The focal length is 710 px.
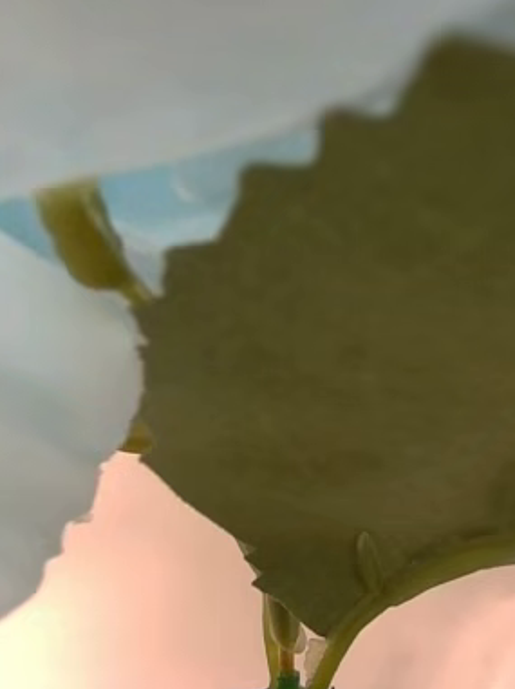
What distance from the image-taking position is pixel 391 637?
0.818 feet

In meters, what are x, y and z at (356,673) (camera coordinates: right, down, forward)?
(0.035, 0.117, 0.246)

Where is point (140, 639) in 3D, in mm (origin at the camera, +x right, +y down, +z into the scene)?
(-39, 98, 233)

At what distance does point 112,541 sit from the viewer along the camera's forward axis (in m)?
0.233

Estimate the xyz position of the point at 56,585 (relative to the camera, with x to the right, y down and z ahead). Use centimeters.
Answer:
(-6.5, 7.8, 23.0)

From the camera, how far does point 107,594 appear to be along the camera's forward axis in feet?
0.762

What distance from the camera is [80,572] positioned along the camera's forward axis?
23.1 cm

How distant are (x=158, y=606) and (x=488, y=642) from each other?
12.3 centimetres

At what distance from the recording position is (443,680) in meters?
0.252

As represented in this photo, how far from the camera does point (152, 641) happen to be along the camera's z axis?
0.234 metres

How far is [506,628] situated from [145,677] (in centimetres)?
13.3

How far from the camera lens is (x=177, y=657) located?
236mm

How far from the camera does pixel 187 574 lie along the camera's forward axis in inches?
9.34

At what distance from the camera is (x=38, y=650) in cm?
22.8
